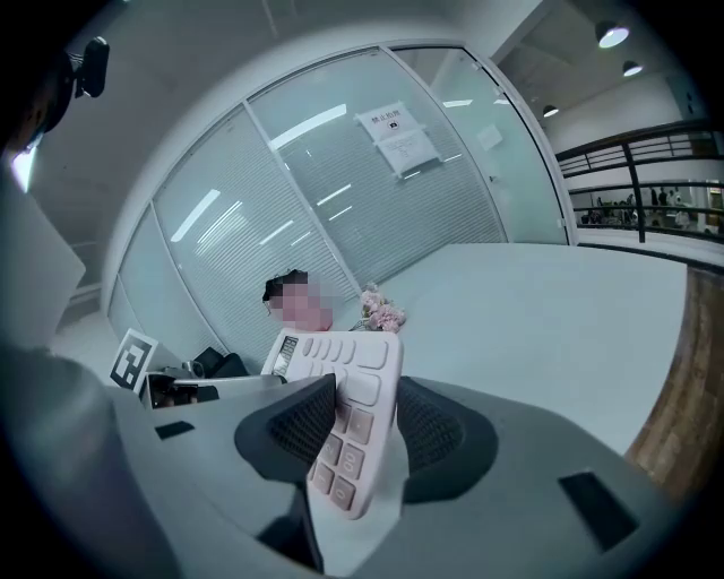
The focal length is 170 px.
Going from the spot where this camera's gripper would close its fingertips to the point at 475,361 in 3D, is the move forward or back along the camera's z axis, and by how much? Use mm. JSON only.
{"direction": "forward", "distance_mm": 132}

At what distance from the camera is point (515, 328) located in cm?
23.7

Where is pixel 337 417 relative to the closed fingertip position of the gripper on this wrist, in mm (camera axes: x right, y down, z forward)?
(-14, 39, 2)

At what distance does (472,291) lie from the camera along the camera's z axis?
1.363ft

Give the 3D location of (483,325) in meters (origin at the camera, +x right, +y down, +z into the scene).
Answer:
(0.229, 0.064, 0.293)

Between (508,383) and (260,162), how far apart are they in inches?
54.88

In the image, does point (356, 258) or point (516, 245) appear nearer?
point (516, 245)

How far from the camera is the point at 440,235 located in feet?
3.220

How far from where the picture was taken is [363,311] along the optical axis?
1.604 feet

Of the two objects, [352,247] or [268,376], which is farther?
[352,247]

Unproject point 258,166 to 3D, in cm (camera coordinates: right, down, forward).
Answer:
(-66.0, -77.0, 80.7)

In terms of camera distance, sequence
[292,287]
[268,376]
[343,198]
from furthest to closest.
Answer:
[343,198] > [292,287] > [268,376]

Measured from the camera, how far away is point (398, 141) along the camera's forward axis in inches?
32.28

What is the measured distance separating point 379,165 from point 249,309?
1.214 meters

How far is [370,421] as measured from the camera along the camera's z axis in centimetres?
8.7

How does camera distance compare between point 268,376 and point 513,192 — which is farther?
point 513,192

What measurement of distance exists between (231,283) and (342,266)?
758mm

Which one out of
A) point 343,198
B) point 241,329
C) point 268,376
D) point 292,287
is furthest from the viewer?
point 241,329

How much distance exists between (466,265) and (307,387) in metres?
0.649

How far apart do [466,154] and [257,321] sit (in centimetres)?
179.7

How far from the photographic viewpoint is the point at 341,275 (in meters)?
0.993

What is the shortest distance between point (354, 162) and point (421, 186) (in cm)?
41.8

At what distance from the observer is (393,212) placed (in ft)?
3.066

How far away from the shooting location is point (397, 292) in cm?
73.1

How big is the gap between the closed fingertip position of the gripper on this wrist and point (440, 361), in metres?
0.240

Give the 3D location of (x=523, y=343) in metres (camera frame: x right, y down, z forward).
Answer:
(0.244, 0.079, 0.205)

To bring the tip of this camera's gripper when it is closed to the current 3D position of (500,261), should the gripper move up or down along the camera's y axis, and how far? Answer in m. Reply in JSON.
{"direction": "up", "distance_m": 0.148}
